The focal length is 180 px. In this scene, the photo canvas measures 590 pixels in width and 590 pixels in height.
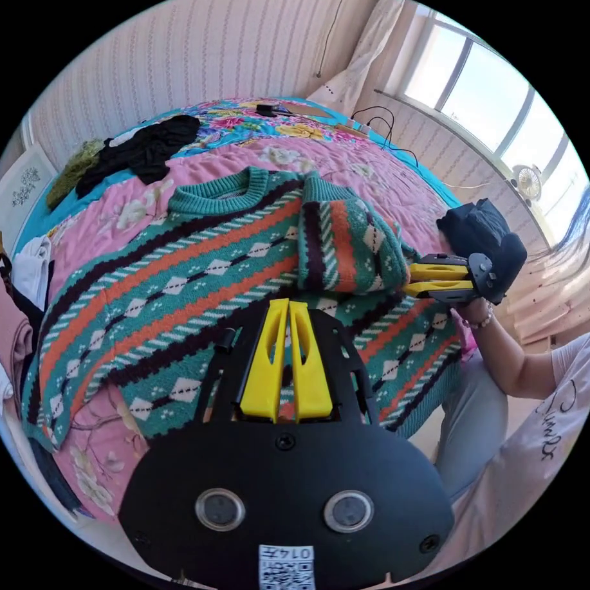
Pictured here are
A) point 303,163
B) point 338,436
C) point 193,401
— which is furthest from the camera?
point 303,163

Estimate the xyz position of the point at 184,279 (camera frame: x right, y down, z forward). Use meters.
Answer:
(-0.168, -0.025, 0.246)

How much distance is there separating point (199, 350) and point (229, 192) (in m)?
0.317

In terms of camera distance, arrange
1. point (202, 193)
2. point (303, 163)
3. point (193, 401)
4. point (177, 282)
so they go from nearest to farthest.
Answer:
point (193, 401) → point (177, 282) → point (202, 193) → point (303, 163)

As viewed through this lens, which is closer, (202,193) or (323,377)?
(323,377)

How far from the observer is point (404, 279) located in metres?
0.251

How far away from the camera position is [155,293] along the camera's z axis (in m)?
0.225

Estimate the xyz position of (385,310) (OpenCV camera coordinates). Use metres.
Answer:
(0.146, 0.024, 0.272)

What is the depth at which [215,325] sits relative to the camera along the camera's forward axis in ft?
0.731

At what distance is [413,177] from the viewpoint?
59.7 cm

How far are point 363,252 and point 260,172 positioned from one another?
277mm

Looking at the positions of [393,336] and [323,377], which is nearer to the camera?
[323,377]

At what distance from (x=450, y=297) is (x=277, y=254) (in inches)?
11.05

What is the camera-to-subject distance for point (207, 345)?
209mm

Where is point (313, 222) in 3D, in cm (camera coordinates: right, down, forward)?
(2.8, -11.4, 27.3)

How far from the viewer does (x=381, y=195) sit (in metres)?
0.450

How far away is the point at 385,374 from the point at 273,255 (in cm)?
25.4

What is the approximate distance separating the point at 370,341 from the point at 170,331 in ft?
0.928

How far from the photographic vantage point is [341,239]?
0.261 meters

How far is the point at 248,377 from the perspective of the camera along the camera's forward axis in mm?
70

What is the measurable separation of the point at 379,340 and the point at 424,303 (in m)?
0.138

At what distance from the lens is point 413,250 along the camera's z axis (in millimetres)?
317

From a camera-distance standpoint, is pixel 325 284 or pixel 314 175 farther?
pixel 314 175
